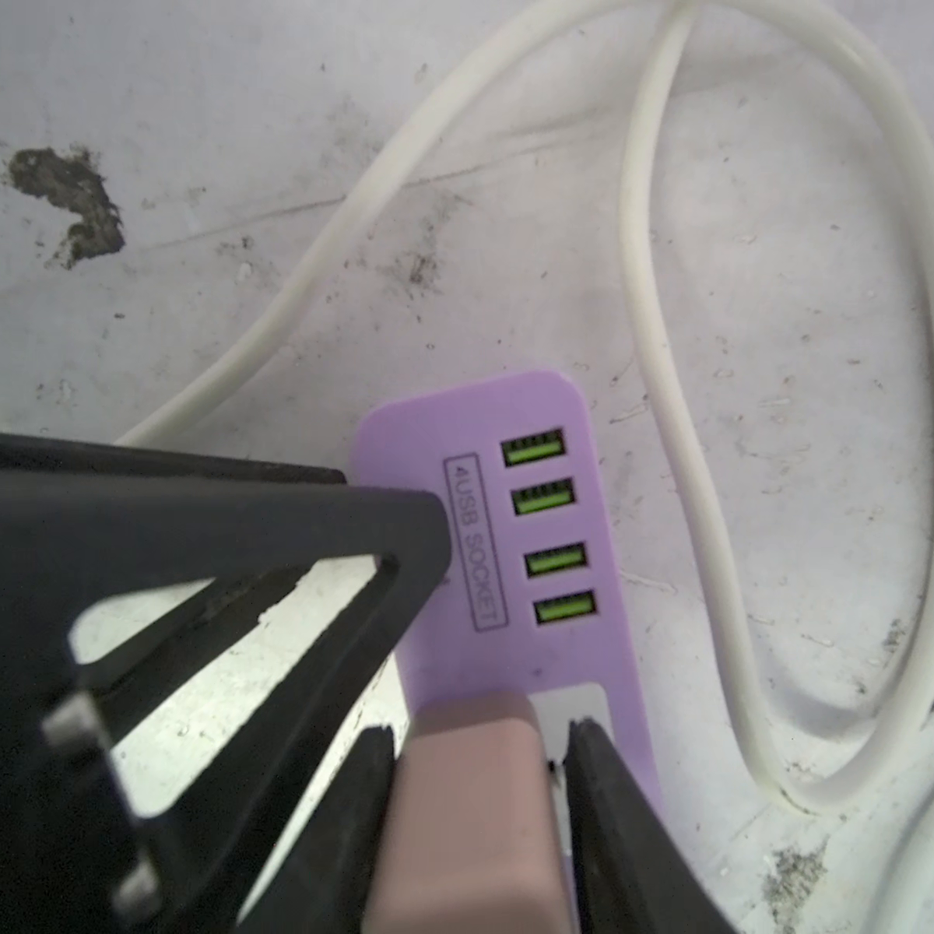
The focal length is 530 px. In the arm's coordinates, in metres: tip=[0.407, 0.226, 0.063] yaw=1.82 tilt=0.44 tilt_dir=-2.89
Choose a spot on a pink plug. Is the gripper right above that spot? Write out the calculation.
Pink plug: at (466, 808)
Going straight down, the gripper lands at: (469, 752)
Gap right in the image ~ -0.001 m
Gap up in the image ~ 0.005 m (as if seen from straight overhead; perspective puts the point's pixel below the landing spot)
Image right, in the arm's axes = (cos(yaw), sin(yaw)) = (cos(1.82), sin(1.82)) = (-0.247, 0.969)
Image up, in the arm's axes = (-sin(yaw), cos(yaw)) = (-0.969, -0.247)
Move = gap right * image right + gap up * image up = -0.001 * (-0.247, 0.969) + 0.005 * (-0.969, -0.247) = (-0.005, -0.002) m
Goal = tip + move = (0.407, 0.226) + (-0.005, -0.002) = (0.402, 0.224) m
Length of the move = sqrt((-0.005)**2 + (-0.002)**2) = 0.005 m
Lined up (within 0.02 m)? 0.005 < 0.02, so yes
